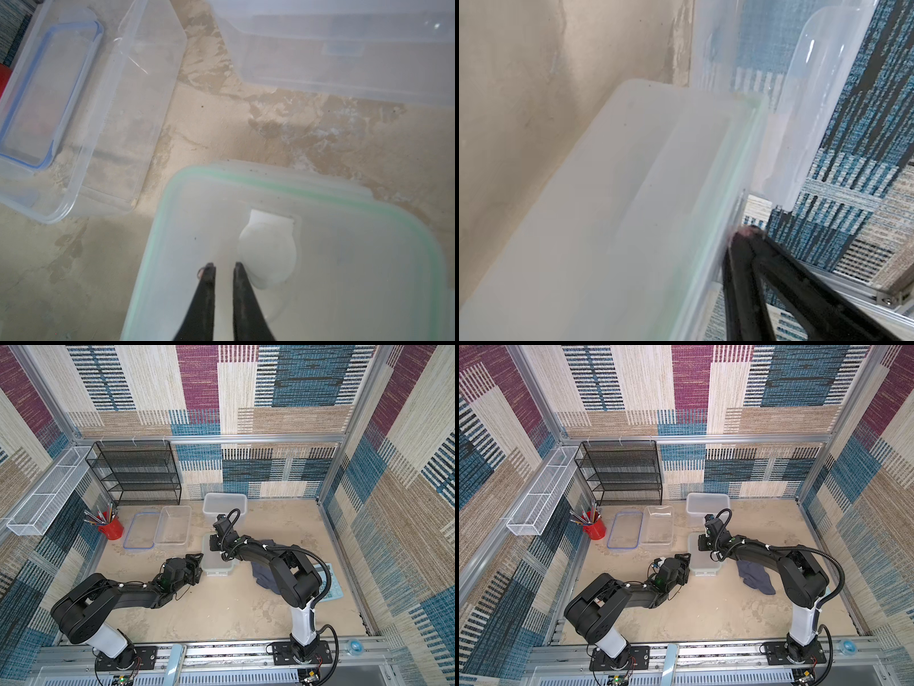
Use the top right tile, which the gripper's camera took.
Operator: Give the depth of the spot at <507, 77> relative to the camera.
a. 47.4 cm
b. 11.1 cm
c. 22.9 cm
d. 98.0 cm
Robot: b
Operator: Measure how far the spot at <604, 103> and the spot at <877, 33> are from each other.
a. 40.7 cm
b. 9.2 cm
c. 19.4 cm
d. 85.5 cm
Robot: a
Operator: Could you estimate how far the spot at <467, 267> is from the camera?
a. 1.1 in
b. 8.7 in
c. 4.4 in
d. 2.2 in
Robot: c
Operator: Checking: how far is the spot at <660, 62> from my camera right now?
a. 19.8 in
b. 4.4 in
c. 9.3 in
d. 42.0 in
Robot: c
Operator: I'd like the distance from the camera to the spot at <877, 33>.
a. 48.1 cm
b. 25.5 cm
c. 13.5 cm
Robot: a
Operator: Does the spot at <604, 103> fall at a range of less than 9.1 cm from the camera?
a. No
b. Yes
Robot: a
